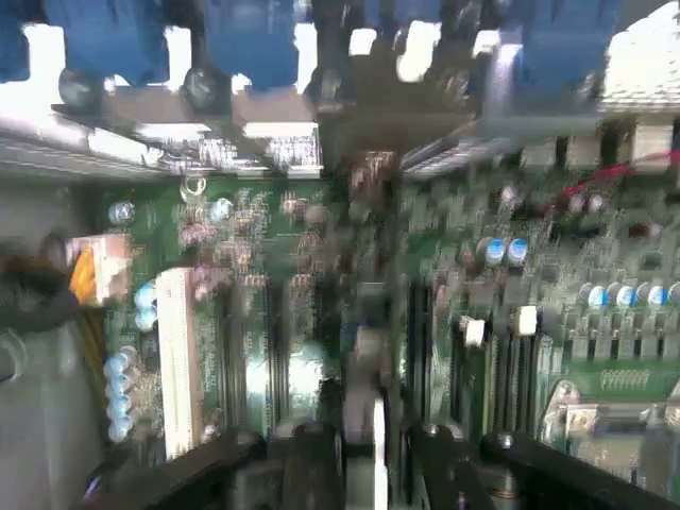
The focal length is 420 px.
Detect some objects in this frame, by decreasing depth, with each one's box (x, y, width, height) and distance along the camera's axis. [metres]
- black memory slot: [516, 326, 25, 110]; 0.182 m
- black memory slot: [216, 286, 30, 141]; 0.181 m
- black memory slot: [266, 278, 24, 148]; 0.181 m
- green circuit board: [102, 177, 237, 257]; 0.181 m
- black memory slot: [407, 280, 25, 140]; 0.179 m
- blue capacitor: [484, 239, 22, 27]; 0.173 m
- blue capacitor: [507, 239, 21, 27]; 0.172 m
- blue capacitor: [135, 308, 22, 25]; 0.172 m
- blue capacitor: [134, 282, 22, 27]; 0.171 m
- white plastic connector: [156, 268, 48, 191]; 0.169 m
- white plastic connector: [514, 306, 24, 30]; 0.165 m
- white plastic connector: [460, 316, 26, 30]; 0.164 m
- red wire: [558, 151, 122, 48]; 0.146 m
- white plastic connector: [396, 21, 45, 62]; 0.064 m
- blue plastic part: [500, 0, 122, 95]; 0.055 m
- blue plastic part: [204, 0, 106, 91]; 0.055 m
- blue plastic part: [45, 0, 124, 86]; 0.053 m

